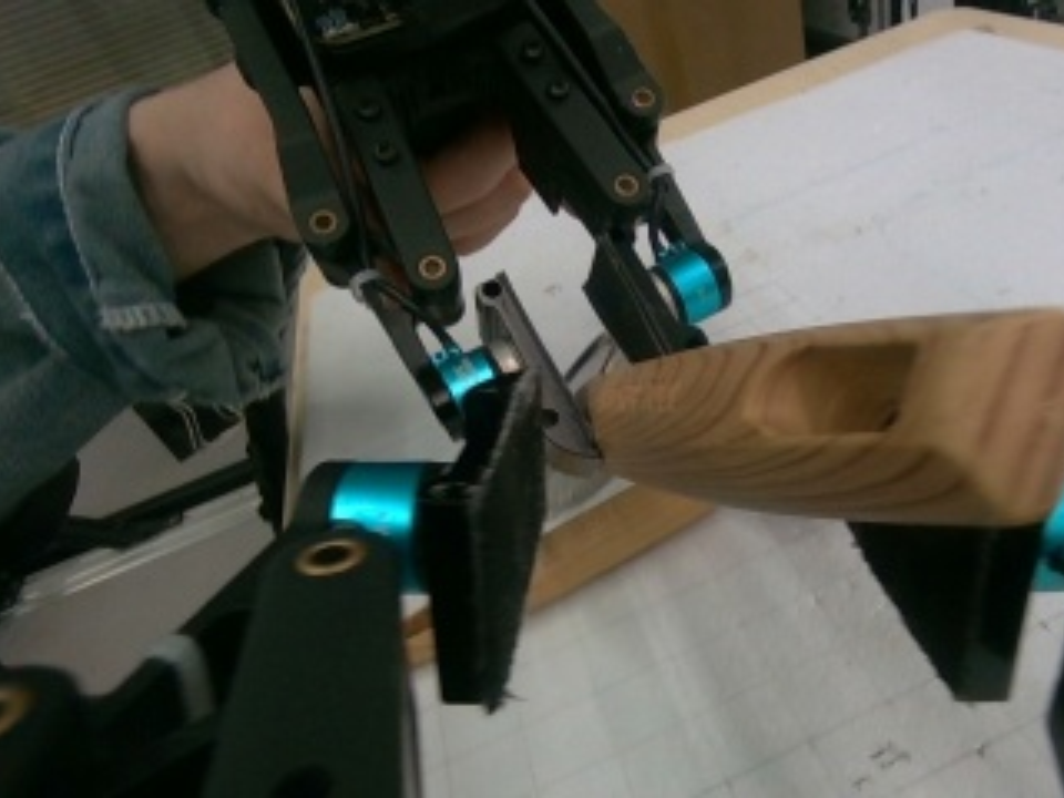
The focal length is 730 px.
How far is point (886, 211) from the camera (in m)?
0.367
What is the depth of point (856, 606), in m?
0.211
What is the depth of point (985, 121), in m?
0.410
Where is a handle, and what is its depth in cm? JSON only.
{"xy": [955, 433], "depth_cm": 6.4}
